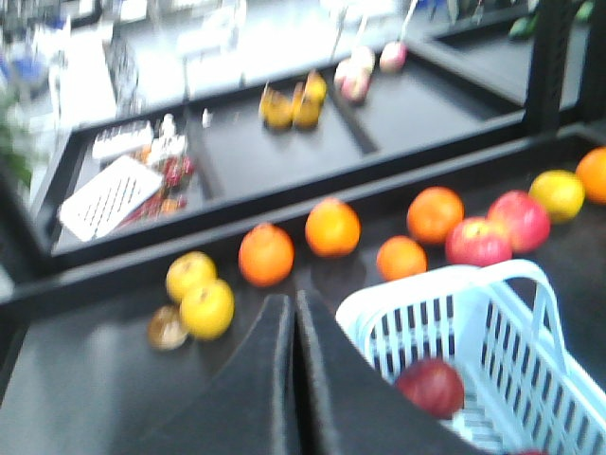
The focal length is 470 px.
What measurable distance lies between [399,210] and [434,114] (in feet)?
1.452

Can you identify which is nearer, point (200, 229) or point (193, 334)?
point (193, 334)

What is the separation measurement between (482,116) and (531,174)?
294 mm

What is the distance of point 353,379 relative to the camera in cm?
7.5

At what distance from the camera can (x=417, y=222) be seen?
2.574 feet

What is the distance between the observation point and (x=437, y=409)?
51.2 centimetres

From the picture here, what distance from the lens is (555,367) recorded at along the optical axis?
437mm

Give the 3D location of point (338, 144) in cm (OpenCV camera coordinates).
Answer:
(11.6, -16.6, 118.9)

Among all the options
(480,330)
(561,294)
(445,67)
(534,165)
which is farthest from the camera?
(445,67)

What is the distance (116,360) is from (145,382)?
75mm

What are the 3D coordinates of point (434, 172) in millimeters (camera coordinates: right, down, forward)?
(265, -69, 879)

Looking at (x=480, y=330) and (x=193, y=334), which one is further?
(x=193, y=334)

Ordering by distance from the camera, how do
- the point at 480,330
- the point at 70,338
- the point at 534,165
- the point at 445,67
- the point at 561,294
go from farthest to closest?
the point at 445,67 → the point at 534,165 → the point at 70,338 → the point at 561,294 → the point at 480,330

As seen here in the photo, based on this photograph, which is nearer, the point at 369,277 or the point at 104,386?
the point at 104,386

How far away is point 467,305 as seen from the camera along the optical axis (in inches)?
21.69

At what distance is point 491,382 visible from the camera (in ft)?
1.842

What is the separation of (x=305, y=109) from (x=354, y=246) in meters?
0.575

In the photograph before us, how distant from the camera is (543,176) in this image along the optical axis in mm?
793

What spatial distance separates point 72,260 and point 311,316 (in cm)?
90.3

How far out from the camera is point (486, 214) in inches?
33.69

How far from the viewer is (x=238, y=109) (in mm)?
1511

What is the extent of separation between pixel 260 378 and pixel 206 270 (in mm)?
717

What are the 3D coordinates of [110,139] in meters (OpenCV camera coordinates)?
(-0.518, -0.198, 1.330)
